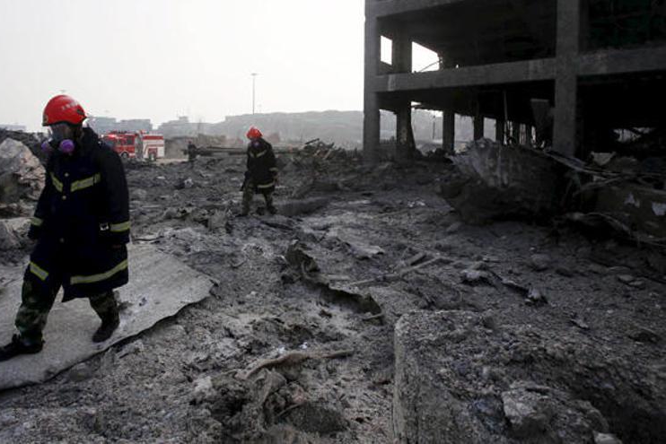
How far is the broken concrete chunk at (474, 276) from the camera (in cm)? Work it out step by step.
Edges: (460, 275), (489, 277)
True size ≈ 31.2 cm
Size in the image = √((489 − 460)² + (277 − 275)²) = 29 px
Focal length ≈ 490 px
Distance = focal length × true size / size in the image = 490 × 31.2 / 29 = 527.2 cm
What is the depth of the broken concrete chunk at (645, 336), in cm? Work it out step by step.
Edges: (630, 334), (662, 339)
True size ≈ 25.0 cm
Size in the image = √((662 − 630)² + (339 − 334)²) = 32 px
Distance = focal length × true size / size in the image = 490 × 25.0 / 32 = 382.8 cm
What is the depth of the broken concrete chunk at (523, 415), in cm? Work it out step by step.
Edges: (503, 412), (552, 412)
True size ≈ 16.0 cm
Size in the image = 552 − 503 = 49 px
Distance = focal length × true size / size in the image = 490 × 16.0 / 49 = 160.0 cm
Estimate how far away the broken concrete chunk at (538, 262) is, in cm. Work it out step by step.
Edges: (528, 262), (551, 262)
True size ≈ 26.6 cm
Size in the image = 551 − 528 = 23 px
Distance = focal length × true size / size in the image = 490 × 26.6 / 23 = 566.7 cm
